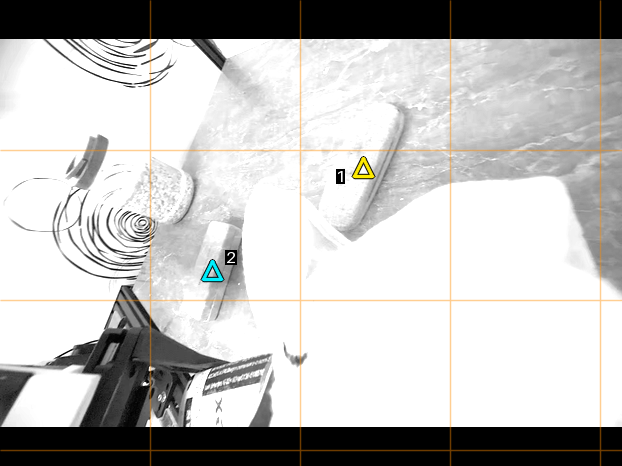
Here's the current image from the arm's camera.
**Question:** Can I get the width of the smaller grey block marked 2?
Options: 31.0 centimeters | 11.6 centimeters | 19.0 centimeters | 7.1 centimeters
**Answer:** 7.1 centimeters

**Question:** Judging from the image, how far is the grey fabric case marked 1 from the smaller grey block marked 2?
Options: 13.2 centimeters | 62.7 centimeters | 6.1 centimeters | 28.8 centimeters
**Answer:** 28.8 centimeters

